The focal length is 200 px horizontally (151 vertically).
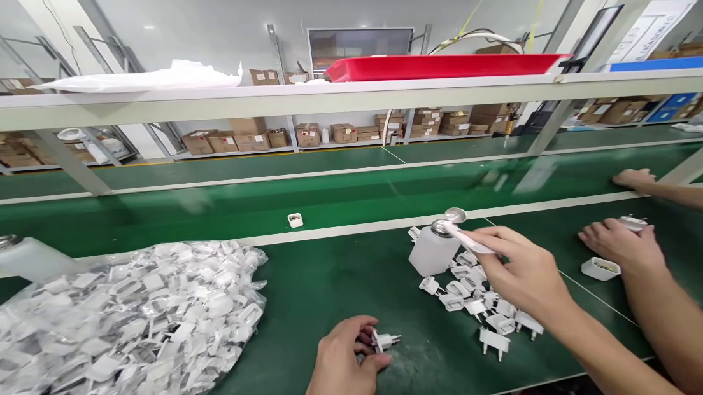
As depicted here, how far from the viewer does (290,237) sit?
482mm

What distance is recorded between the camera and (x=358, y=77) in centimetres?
32.6

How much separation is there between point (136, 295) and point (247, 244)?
200mm

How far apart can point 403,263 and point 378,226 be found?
0.386 ft

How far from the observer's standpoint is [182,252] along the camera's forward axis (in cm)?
39.3

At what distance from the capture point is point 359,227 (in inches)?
20.24

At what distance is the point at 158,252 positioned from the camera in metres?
0.388

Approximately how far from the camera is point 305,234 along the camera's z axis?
48.7 centimetres

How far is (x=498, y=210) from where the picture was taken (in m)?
0.578

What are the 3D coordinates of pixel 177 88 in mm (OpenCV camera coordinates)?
(-262, -217, 260)

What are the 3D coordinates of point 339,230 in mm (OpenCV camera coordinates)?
(-32, 105, 503)

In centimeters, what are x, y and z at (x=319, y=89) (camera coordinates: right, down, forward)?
(-5.6, -24.8, 32.1)

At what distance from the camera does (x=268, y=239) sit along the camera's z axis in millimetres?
477

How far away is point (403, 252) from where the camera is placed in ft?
1.635
